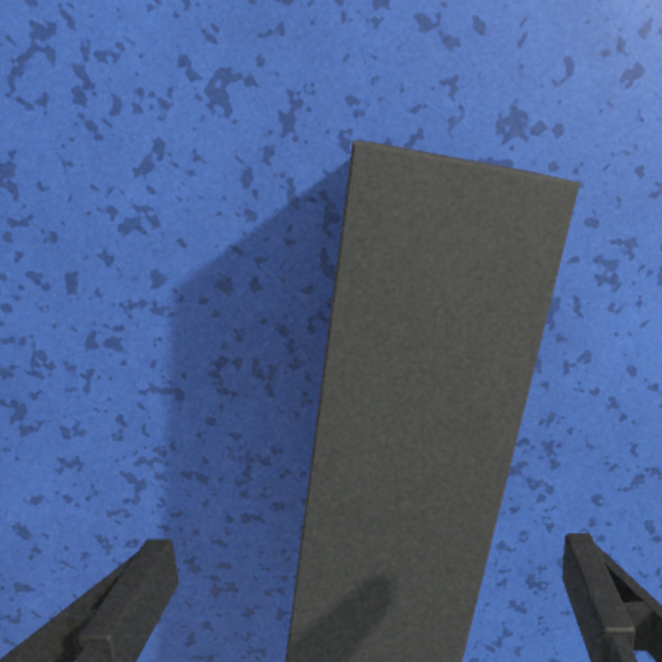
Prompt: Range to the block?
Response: About 17.8 cm

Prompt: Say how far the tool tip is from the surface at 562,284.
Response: About 14.1 cm

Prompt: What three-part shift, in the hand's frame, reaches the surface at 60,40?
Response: Left 10.7 cm, then up 11.9 cm, then forward 11.8 cm

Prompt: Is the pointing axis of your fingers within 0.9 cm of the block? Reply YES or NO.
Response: NO

